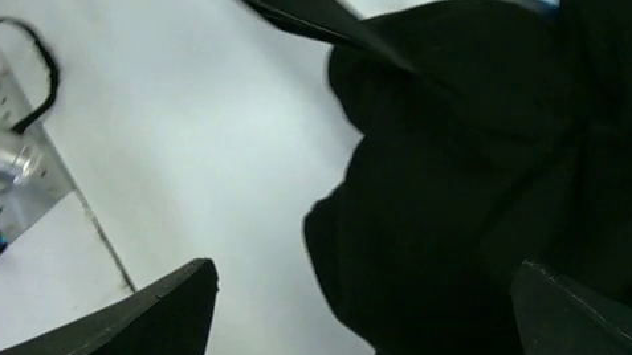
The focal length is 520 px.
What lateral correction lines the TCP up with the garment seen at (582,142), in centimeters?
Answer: 10.5 centimeters right.
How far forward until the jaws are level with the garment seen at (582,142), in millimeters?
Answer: About 101 millimeters.
